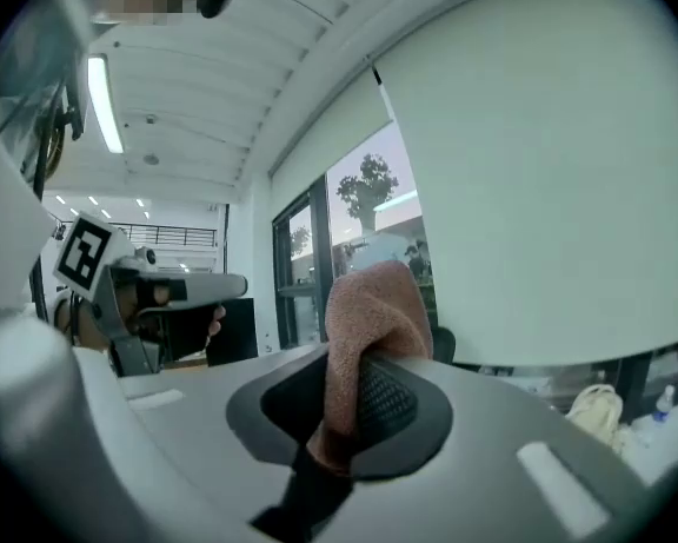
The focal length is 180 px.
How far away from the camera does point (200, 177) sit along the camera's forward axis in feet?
7.403

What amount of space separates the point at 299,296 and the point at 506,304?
1.507 metres

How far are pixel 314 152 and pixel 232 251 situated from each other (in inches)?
97.32

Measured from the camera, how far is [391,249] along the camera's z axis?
88.7 centimetres

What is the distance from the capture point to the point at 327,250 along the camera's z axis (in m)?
1.393

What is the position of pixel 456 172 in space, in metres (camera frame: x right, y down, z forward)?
(0.447, -0.374, 0.538)

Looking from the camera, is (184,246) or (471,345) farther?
(184,246)

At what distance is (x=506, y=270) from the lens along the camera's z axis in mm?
441

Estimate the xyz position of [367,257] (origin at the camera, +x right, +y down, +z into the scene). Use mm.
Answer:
(169, -82, 1030)

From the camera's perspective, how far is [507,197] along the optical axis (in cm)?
41.2

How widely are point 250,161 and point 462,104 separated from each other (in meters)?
2.411

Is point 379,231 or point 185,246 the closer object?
point 379,231

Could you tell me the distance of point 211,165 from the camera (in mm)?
2081

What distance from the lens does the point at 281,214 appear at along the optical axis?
1853 mm

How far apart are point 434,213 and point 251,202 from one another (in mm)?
2116

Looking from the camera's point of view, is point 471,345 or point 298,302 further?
point 298,302

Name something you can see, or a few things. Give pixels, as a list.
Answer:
- cloth (377, 311)

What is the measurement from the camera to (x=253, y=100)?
1.265 metres
